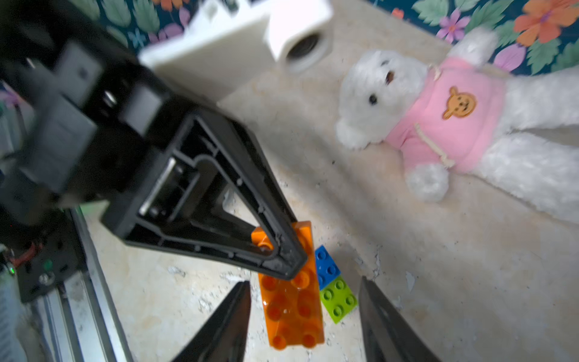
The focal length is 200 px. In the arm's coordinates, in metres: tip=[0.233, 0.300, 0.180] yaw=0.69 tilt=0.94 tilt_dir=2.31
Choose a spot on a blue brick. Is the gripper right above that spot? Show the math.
Blue brick: pixel (328, 272)
Where the gripper would land: (306, 290)
Gap right in the picture: about 0.023 m
Gap up in the picture: about 0.016 m
Picture right, in the arm's axes = (cos(yaw), sin(yaw)) = (cos(0.69), sin(0.69)) = (0.771, 0.637)
Picture up, in the arm's axes = (-sin(yaw), cos(yaw)) = (-0.637, 0.771)
Move = gap right * picture right + gap up * picture up = 0.023 * (0.771, 0.637) + 0.016 * (-0.637, 0.771) = (0.008, 0.027) m
Target = tip + move = (0.233, 0.300) + (0.008, 0.027) = (0.241, 0.327) m
Length of the move = sqrt(0.008^2 + 0.027^2) = 0.028 m
Lined up (within 0.02 m)? 0.028 >= 0.02, so no
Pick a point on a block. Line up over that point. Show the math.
Block: pixel (336, 296)
Where the gripper would land: (306, 290)
Gap right in the picture: about 0.031 m
Gap up in the picture: about -0.003 m
Picture right, in the arm's axes = (cos(yaw), sin(yaw)) = (cos(0.69), sin(0.69)) = (0.771, 0.637)
Picture up, in the arm's axes = (-sin(yaw), cos(yaw)) = (-0.637, 0.771)
Move = gap right * picture right + gap up * picture up = 0.031 * (0.771, 0.637) + (-0.003) * (-0.637, 0.771) = (0.026, 0.017) m
Target = tip + move = (0.233, 0.300) + (0.026, 0.017) = (0.259, 0.317) m
Length of the move = sqrt(0.026^2 + 0.017^2) = 0.031 m
Lined up before moving (within 0.02 m)? 0.031 >= 0.02, so no
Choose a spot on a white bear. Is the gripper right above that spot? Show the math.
White bear: pixel (527, 165)
Where the gripper would land: (306, 290)
Gap right in the picture: about 0.237 m
Gap up in the picture: about 0.113 m
Picture right, in the arm's axes = (cos(yaw), sin(yaw)) = (cos(0.69), sin(0.69)) = (0.771, 0.637)
Picture up, in the arm's axes = (-sin(yaw), cos(yaw)) = (-0.637, 0.771)
Move = gap right * picture right + gap up * picture up = 0.237 * (0.771, 0.637) + 0.113 * (-0.637, 0.771) = (0.111, 0.238) m
Target = tip + move = (0.233, 0.300) + (0.111, 0.238) = (0.344, 0.538) m
Length of the move = sqrt(0.111^2 + 0.238^2) = 0.263 m
Lined up (within 0.02 m)? 0.263 >= 0.02, so no
